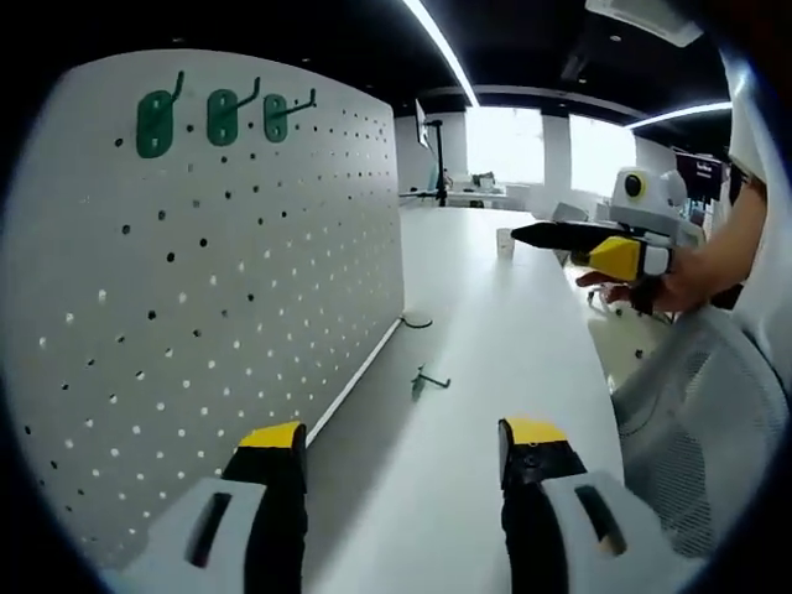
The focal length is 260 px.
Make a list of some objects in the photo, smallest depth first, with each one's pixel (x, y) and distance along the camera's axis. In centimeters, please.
1. white paper cup: [505, 243]; 75.7 cm
2. black monitor: [422, 133]; 169.1 cm

